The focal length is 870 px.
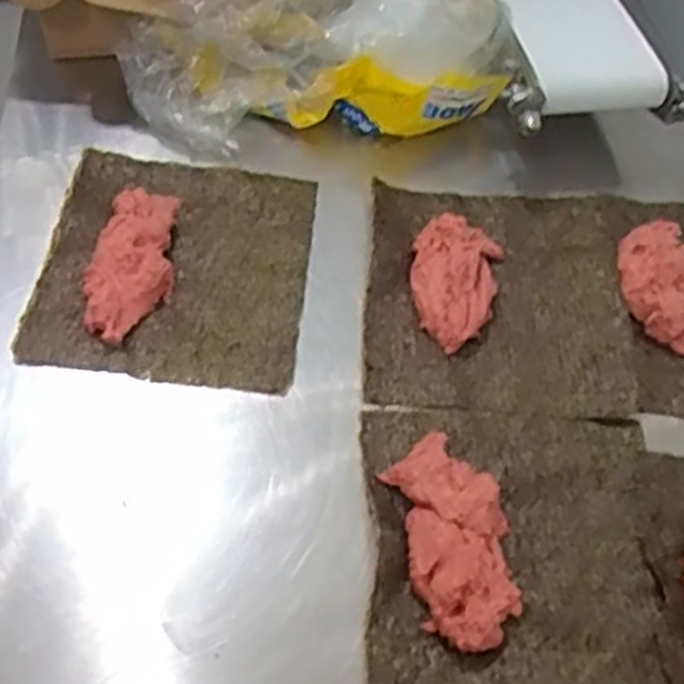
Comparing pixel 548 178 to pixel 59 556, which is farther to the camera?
pixel 548 178

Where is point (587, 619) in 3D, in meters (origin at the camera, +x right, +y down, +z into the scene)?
(0.139, 0.157, 0.503)

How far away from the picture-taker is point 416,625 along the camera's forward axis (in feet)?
1.609

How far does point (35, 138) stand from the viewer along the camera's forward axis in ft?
2.167

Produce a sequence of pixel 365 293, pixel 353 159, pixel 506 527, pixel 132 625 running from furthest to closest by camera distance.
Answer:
pixel 353 159
pixel 365 293
pixel 506 527
pixel 132 625

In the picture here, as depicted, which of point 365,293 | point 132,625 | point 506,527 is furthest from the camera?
point 365,293

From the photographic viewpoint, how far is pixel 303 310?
61.0 centimetres

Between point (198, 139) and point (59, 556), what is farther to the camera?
point (198, 139)

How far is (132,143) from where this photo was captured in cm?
68.9

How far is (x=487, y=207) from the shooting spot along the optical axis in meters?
0.682

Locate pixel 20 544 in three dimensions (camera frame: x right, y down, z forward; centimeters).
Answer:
(-18.2, 11.4, 48.8)

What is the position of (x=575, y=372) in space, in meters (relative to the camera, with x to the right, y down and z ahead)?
(0.158, 0.021, 0.596)

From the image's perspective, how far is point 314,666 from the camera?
0.475 meters

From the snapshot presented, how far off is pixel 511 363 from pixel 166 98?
34.0cm

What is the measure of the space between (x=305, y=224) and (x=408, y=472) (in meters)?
0.225

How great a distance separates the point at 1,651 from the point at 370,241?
36.4cm

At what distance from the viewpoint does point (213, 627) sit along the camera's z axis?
1.588ft

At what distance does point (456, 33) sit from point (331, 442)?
343mm

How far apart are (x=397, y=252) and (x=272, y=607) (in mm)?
272

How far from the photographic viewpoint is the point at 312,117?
0.706m

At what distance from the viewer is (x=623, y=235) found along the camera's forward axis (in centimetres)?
66.1

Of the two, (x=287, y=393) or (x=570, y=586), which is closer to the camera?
(x=570, y=586)
